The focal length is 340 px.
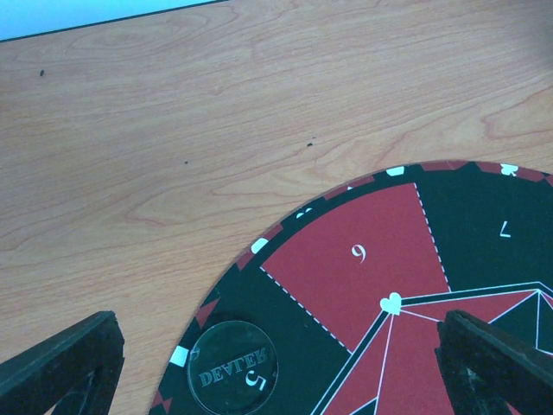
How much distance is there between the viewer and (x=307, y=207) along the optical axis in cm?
26.7

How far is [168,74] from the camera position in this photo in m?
0.308

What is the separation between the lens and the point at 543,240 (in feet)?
0.854

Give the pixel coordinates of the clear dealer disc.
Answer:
[232, 367]

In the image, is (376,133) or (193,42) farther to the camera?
(193,42)

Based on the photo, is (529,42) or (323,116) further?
(529,42)

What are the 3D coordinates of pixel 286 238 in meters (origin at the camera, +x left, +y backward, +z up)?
(-0.010, -0.259, -0.023)

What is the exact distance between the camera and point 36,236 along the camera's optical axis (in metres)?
0.259

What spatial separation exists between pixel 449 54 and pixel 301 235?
23.2 centimetres

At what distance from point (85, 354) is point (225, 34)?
318 mm

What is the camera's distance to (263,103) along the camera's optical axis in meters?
0.299

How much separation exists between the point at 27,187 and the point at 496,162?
1.280ft

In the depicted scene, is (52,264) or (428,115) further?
(428,115)

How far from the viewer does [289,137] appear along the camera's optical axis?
0.288 metres

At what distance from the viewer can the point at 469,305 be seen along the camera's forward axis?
0.802 ft

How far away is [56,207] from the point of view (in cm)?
26.6

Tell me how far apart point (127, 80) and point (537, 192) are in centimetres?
36.5

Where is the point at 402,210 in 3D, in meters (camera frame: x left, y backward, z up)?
(-0.102, -0.267, -0.002)
